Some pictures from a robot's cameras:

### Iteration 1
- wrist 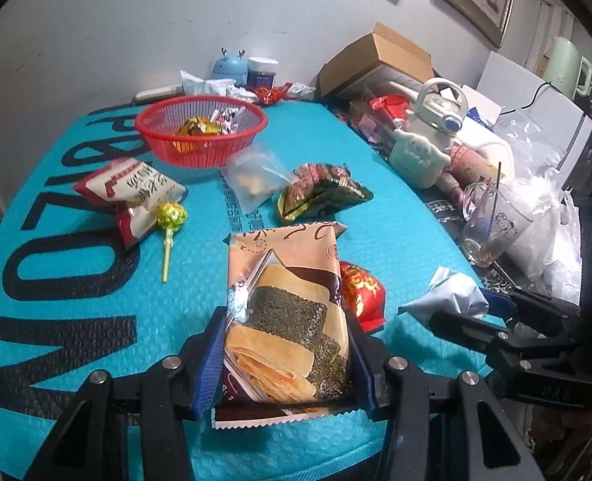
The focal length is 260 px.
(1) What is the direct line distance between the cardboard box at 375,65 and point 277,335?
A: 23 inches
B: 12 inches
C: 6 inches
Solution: A

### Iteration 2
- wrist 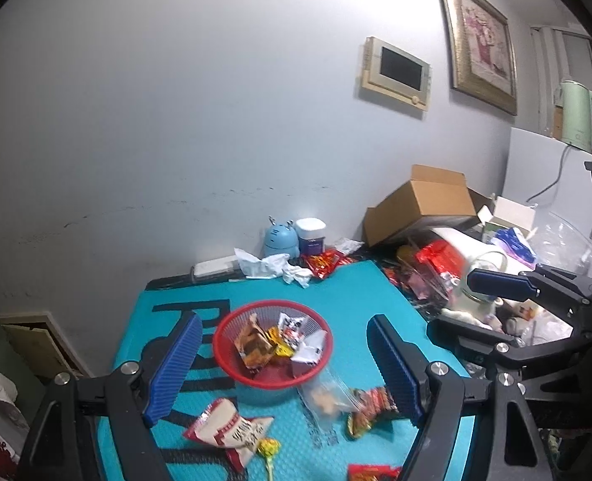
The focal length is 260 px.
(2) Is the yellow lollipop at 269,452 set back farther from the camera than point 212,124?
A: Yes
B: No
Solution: B

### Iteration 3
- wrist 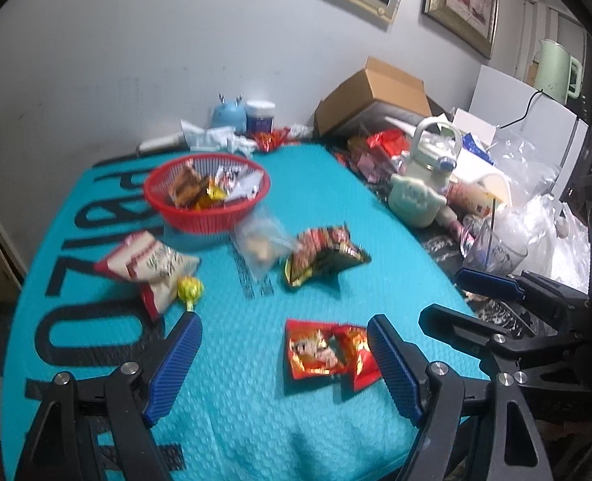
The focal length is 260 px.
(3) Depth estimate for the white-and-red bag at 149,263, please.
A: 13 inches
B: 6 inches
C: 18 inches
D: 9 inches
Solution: D
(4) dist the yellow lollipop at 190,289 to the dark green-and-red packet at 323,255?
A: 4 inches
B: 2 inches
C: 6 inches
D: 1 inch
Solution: C
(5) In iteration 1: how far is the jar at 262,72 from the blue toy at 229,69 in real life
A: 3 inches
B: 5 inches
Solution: A

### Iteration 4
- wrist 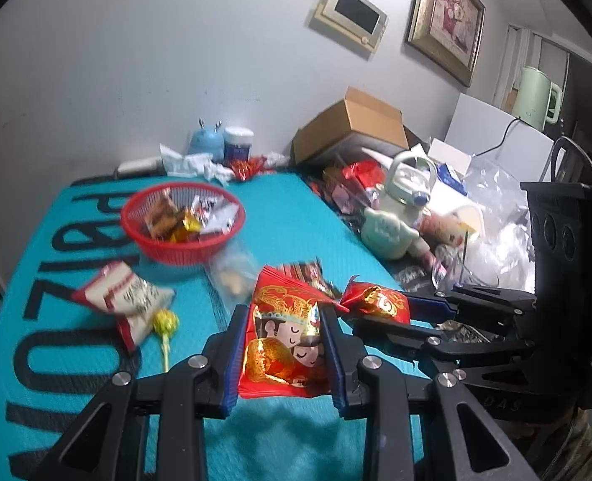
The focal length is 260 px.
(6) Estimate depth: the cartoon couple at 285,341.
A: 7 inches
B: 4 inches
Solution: B
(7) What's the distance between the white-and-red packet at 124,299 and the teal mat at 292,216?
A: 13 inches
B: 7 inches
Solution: A
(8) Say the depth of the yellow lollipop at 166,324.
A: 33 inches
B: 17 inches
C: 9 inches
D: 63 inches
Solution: C
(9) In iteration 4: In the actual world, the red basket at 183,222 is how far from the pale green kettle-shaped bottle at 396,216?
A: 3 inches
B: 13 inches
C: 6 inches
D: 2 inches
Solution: B
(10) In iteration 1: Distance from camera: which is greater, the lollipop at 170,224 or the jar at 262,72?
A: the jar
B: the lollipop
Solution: A
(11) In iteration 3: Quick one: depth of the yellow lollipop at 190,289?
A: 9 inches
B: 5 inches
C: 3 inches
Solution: A
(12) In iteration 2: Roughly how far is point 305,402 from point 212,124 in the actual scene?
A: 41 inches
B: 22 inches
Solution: B
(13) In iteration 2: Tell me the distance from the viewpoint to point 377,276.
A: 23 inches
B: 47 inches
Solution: A
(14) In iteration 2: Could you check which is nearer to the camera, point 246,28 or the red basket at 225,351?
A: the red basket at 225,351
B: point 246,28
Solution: A
